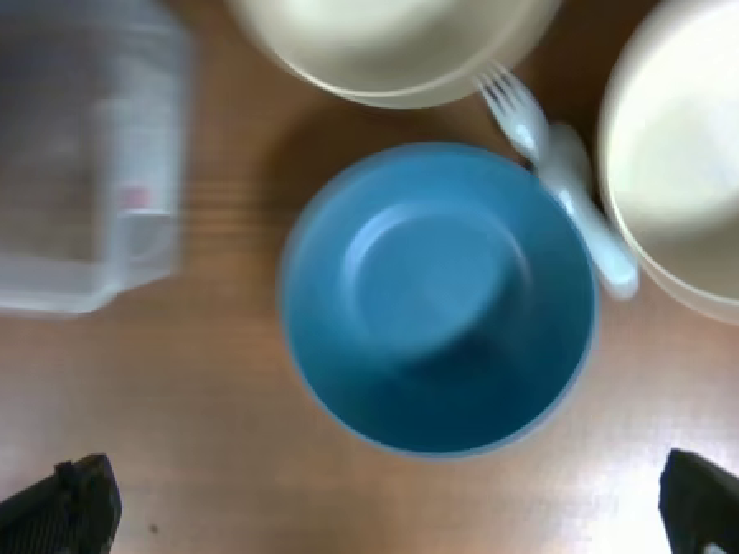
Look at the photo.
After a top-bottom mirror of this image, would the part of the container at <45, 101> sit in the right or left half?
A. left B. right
A
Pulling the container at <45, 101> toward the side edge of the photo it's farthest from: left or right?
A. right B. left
A
